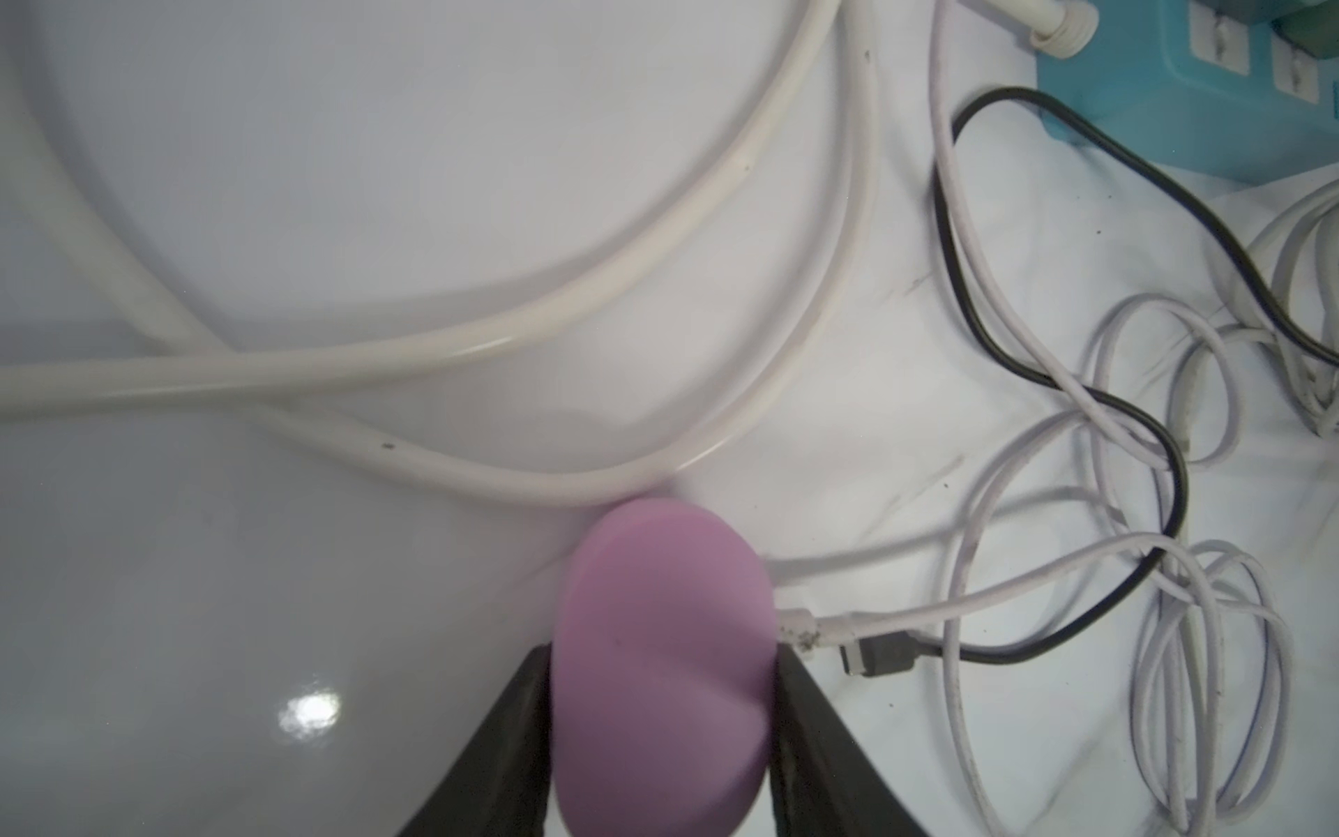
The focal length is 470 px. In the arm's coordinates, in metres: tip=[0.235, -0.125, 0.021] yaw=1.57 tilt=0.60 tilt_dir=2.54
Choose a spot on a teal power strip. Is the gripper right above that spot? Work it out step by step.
Teal power strip: at (1201, 91)
Going straight down, the gripper lands at: (663, 673)
Offset right in the image: about 0.161 m
Offset up in the image: about 0.137 m
Image right, in the arm's axes = (cos(yaw), sin(yaw)) = (cos(1.57), sin(1.57)) = (0.001, 1.000)
Image up, in the arm's axes = (-sin(yaw), cos(yaw)) = (-1.000, 0.001)
Move = offset right * image right + offset up * image up = 0.161 * (0.001, 1.000) + 0.137 * (-1.000, 0.001) = (-0.137, 0.161) m
Target = tip + move = (0.235, -0.125) + (-0.137, 0.161) = (0.098, 0.036) m
Distance to move = sqrt((-0.137)^2 + 0.161^2) = 0.211 m
Lined up (within 0.02 m)? 0.211 >= 0.02, so no
